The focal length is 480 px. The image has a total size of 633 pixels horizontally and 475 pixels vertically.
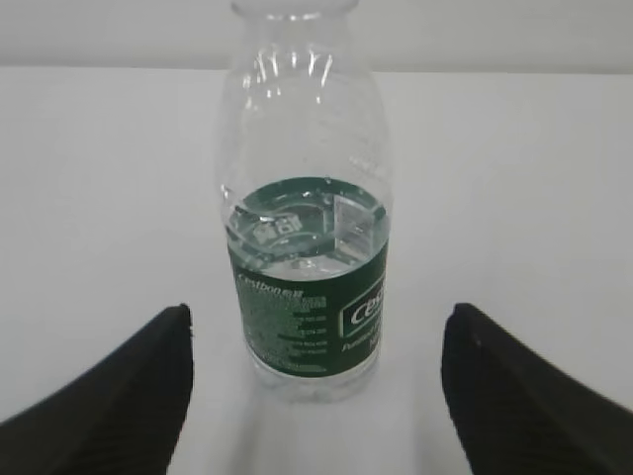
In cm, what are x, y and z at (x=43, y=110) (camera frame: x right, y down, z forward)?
(-23.7, -9.4, 42.0)

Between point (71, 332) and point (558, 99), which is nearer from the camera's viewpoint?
point (71, 332)

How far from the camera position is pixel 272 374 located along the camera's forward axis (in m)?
0.19

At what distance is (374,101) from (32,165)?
0.27 meters

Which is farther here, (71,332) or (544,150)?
(544,150)

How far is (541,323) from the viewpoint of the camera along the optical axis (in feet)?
0.77

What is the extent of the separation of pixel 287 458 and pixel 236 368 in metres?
0.05

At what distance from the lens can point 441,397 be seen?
0.21 metres

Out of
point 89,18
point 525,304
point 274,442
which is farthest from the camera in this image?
point 89,18

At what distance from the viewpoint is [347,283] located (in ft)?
0.53

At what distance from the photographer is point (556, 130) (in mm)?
374

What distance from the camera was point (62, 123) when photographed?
0.40 meters

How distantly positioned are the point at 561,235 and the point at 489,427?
0.22 meters

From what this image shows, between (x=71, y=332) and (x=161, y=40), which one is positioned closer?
(x=71, y=332)

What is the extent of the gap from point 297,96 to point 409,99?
0.10m

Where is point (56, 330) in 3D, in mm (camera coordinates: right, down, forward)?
(-129, 54, 240)

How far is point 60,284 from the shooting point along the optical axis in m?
0.26

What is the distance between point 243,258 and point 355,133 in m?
0.24

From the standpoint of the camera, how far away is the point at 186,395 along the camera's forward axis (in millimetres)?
111

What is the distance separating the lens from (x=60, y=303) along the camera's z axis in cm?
25.3

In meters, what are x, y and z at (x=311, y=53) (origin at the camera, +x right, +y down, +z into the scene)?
(-0.008, -0.162, 0.475)

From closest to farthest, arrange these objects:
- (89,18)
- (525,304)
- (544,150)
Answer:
(525,304) < (544,150) < (89,18)

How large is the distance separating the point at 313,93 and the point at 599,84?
253 millimetres
